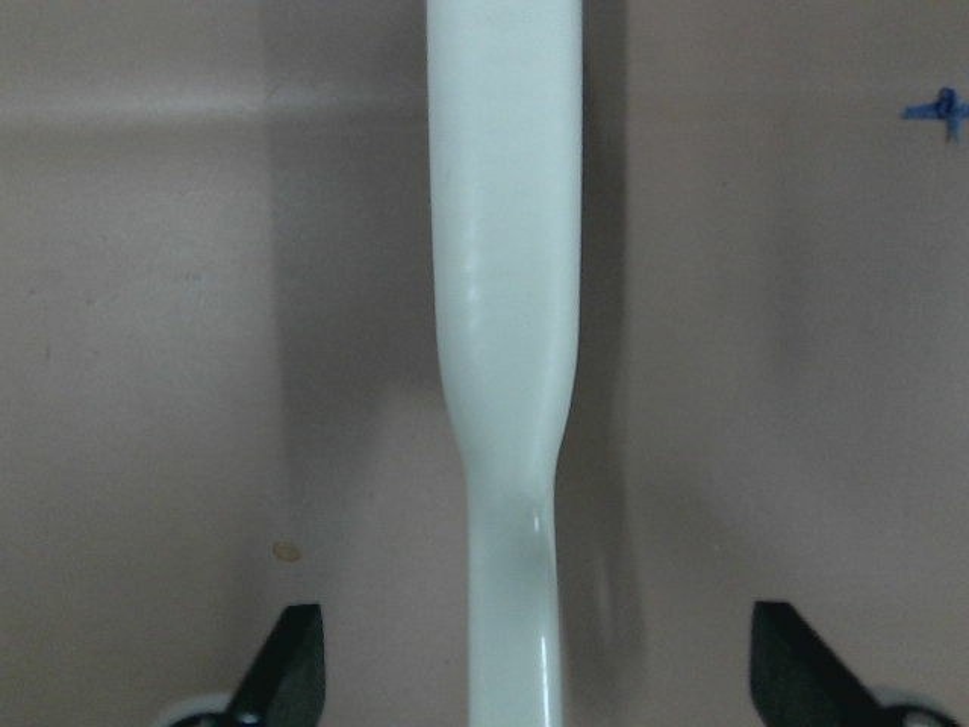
[request] How far across, left or right, is the brush handle at (503, 56) from the jaws?
[reply] Left by 0.009 m.
[request] In this camera frame, is the brush handle at (503, 56) above or below where the gripper is pointing, i.e. should it move up or down?
(A) down
(B) up
[reply] (B) up
